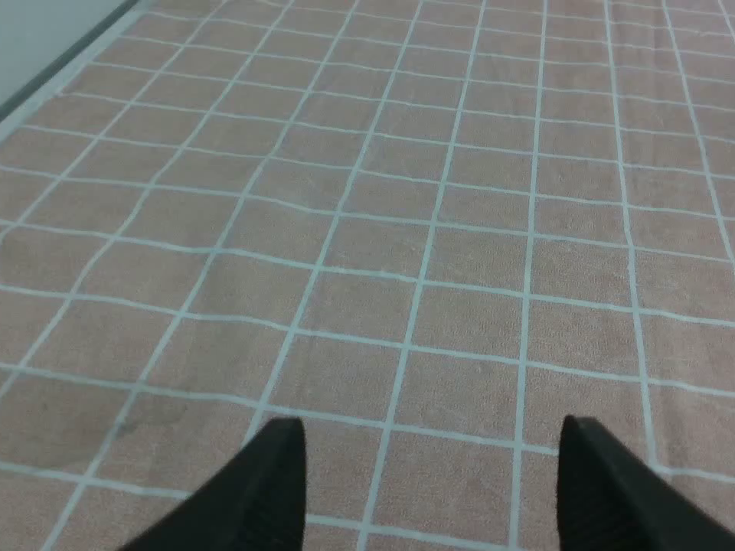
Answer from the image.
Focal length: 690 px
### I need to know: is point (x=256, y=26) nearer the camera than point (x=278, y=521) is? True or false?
false

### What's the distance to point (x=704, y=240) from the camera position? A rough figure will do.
13 in

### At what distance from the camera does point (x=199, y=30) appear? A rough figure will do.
19 in

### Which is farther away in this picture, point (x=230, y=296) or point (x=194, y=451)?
point (x=230, y=296)

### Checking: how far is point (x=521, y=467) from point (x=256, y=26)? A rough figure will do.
14 in

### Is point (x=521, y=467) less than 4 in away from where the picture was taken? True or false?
false

